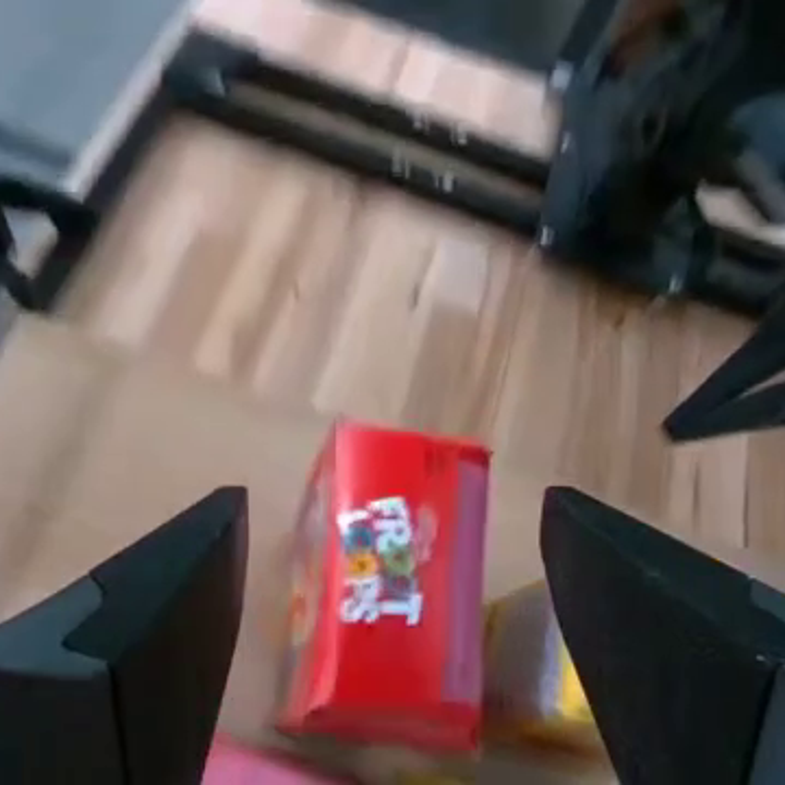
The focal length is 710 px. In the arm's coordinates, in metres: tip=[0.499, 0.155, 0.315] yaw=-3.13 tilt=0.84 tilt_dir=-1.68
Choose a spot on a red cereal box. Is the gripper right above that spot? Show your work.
Red cereal box: pixel (382, 685)
Going straight down, the gripper lands at: (350, 602)
Error right in the image ≈ 0.007 m
Error up in the image ≈ -0.018 m
Image right, in the arm's axes = (cos(yaw), sin(yaw)) = (cos(-3.13), sin(-3.13)) = (-1.000, -0.012)
Image up, in the arm's axes = (-sin(yaw), cos(yaw)) = (0.012, -1.000)
Move = error right × image right + error up × image up = 0.007 × (-1.000, -0.012) + (-0.018) × (0.012, -1.000) = (-0.007, 0.018) m
Goal = tip + move = (0.499, 0.155) + (-0.007, 0.018) = (0.492, 0.173) m
Distance to move = √((-0.007)² + 0.018²) = 0.019 m
Lined up (within 0.02 m)? 0.019 < 0.02, so yes
